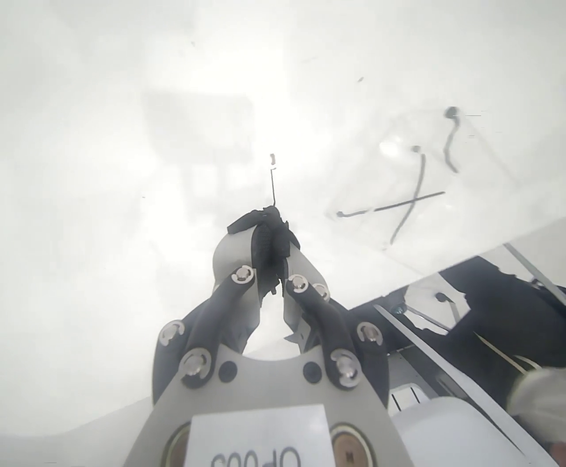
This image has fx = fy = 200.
The camera sees the spot at pixel (233, 362) at a depth of 60 millimetres.
Straight-line distance, the spot at pixel (292, 306) to the spot at pixel (233, 362): 31 millimetres.
Looking through the camera, the spot at pixel (102, 14) is about 99 millimetres away.
